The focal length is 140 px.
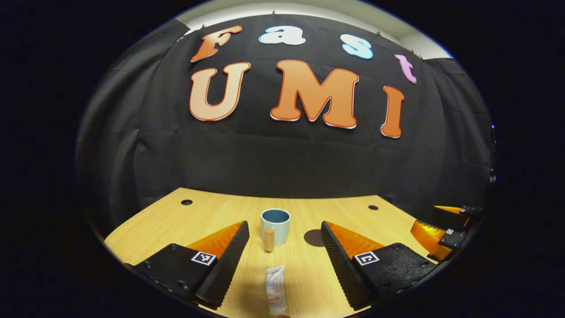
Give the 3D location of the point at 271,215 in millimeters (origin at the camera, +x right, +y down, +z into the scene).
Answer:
(-31, 179, 391)

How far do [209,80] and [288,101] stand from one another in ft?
1.387

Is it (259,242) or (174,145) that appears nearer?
(259,242)

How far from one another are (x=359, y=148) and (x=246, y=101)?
1.868 feet

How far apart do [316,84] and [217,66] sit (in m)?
0.501

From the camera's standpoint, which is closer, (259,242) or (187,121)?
(259,242)

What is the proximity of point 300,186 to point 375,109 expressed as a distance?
577 mm

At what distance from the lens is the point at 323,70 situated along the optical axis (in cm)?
50.4

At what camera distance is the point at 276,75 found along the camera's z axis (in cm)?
51.8

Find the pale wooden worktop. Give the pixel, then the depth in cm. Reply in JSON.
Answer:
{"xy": [212, 212], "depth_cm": 47.6}

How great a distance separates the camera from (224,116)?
0.563m

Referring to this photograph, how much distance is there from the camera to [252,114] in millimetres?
567

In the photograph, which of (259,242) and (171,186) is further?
(171,186)

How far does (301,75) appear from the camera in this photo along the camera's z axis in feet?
1.686

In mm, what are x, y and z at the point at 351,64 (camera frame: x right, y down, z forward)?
(351, -562, 487)

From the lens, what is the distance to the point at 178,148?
609 mm

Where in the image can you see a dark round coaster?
(314, 237)

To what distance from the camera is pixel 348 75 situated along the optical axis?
0.501 metres

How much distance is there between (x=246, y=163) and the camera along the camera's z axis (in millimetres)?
625

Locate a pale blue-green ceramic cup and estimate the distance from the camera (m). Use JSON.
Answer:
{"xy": [275, 226], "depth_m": 0.315}
